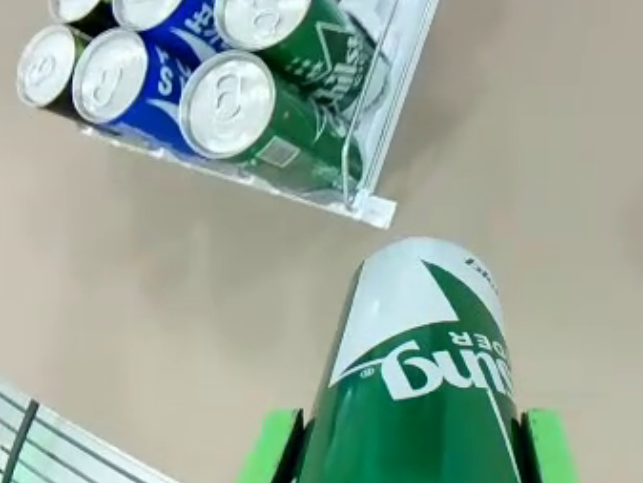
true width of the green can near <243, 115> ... 4.6 cm
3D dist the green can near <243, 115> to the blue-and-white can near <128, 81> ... 7.4 cm
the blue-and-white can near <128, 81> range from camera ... 32.7 cm
